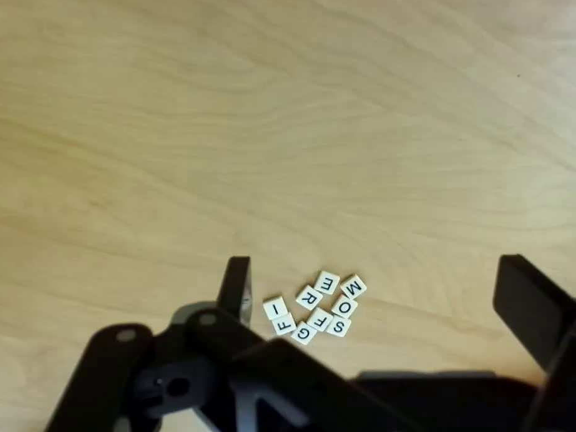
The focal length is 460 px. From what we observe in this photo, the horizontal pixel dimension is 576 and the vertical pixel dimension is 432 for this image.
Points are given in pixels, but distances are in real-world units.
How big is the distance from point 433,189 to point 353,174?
0.244ft

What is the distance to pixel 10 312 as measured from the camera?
39.8 cm

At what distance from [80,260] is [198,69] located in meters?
0.188

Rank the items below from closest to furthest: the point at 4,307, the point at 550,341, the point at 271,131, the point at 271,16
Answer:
the point at 550,341
the point at 271,16
the point at 271,131
the point at 4,307

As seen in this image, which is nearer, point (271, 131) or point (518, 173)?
point (271, 131)

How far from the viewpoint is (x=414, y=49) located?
36.0 cm

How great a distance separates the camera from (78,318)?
40.5 cm

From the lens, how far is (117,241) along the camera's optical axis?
387 millimetres

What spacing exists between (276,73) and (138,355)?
29.1 cm

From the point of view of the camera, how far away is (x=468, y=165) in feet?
1.312

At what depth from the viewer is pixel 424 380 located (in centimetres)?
9.6

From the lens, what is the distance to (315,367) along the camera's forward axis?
0.090 metres

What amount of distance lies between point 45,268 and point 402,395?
1.228 ft

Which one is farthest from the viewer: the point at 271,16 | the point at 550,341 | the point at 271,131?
the point at 271,131

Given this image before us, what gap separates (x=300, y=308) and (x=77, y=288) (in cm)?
19.6

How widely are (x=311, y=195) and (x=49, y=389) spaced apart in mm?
302

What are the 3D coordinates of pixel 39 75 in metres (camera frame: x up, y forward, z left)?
(0.103, 0.337, 0.183)

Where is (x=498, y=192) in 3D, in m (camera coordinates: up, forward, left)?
(0.021, 0.411, -0.189)

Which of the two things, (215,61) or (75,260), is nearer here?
(215,61)

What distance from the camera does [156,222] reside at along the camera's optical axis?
385 mm

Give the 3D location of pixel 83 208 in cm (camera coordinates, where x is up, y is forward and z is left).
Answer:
(0.6, 37.5, 16.6)

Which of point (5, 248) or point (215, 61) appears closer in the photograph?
point (215, 61)

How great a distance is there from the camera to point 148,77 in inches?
13.60
